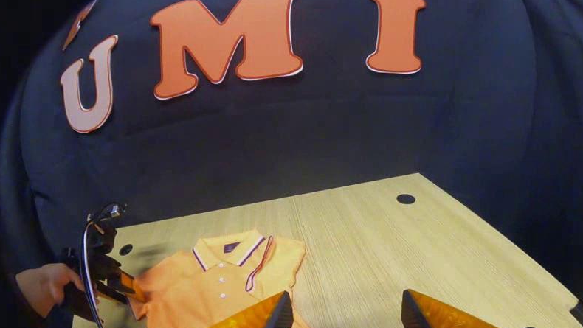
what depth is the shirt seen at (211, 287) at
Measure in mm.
358 mm or so.
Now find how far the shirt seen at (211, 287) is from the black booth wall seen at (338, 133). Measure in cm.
Roughly 49.3 cm in a straight line.
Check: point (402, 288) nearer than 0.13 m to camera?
No.
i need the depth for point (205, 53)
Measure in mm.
450 mm or so.
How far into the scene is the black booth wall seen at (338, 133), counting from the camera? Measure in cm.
About 59.2 cm.
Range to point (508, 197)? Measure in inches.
Close to 20.9 in.
